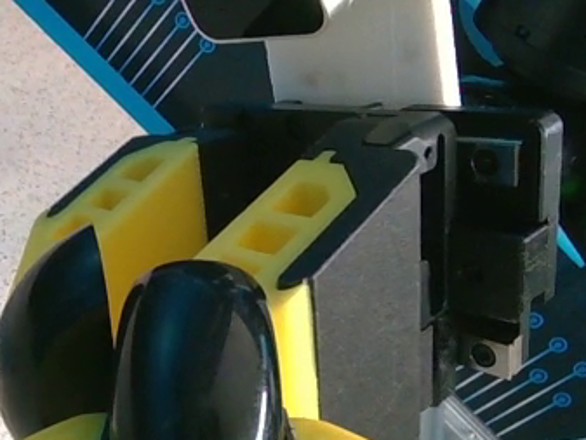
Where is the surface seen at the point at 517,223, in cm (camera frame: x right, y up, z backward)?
(4.6, -0.1, -15.0)

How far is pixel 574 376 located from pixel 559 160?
26.84 inches

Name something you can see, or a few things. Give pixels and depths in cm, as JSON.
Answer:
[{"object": "black case", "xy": [202, 397], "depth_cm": 7.1}]

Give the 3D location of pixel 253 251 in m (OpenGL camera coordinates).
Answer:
(-0.007, -0.005, -0.117)

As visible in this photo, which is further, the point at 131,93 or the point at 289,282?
the point at 131,93

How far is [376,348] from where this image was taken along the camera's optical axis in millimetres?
124

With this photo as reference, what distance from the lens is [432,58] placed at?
161 mm

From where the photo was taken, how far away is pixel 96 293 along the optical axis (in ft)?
0.34

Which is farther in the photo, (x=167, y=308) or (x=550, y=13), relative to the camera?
(x=550, y=13)

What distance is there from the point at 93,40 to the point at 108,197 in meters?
0.64

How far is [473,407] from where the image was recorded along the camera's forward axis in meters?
0.80

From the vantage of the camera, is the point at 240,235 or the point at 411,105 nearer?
the point at 240,235

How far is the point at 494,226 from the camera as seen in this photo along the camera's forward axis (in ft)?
0.49

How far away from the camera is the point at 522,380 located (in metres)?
0.78

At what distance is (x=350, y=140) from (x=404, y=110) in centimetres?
3.3

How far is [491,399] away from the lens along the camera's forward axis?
78.9cm

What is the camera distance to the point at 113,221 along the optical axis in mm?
141

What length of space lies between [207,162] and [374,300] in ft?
0.20
